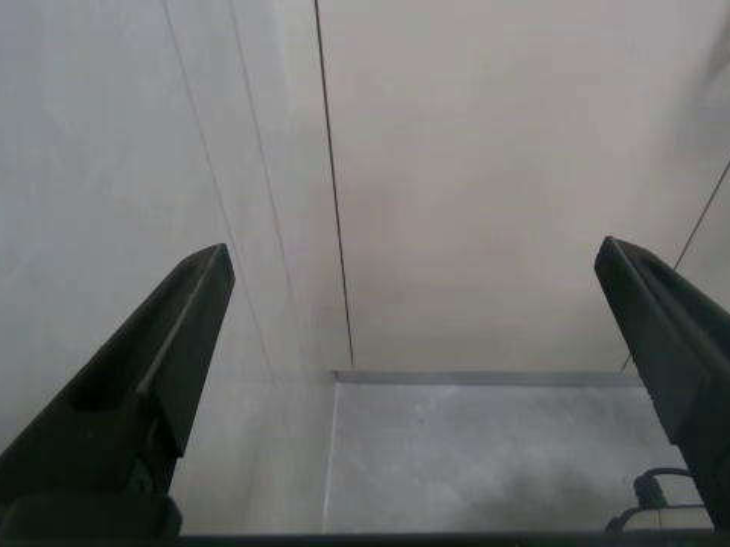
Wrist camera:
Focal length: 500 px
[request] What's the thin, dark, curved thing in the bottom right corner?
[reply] It looks like a black cable with a thicker block or connector on it.
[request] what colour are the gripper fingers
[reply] They're a very dark grey, close to black.
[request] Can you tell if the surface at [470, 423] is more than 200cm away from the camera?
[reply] Nope.
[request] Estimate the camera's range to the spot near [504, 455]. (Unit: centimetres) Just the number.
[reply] 75.3
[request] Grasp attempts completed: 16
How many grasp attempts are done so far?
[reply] 16 grasp attempts have been completed.
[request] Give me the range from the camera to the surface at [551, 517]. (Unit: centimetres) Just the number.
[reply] 69.3
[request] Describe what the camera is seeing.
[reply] Two dark gripper fingers come in from the left and right edges, facing a mostly empty area of pale, smooth panels with thin dark seams. A grey surface runs along the bottom, with a bit of black cable at the lower right. Nothing is held between the fingers.
